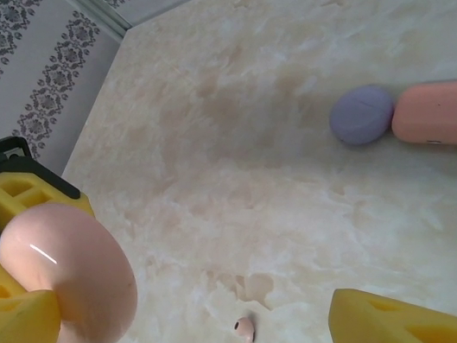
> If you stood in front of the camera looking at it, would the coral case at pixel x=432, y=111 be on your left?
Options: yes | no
yes
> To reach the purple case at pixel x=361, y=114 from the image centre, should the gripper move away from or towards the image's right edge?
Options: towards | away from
towards
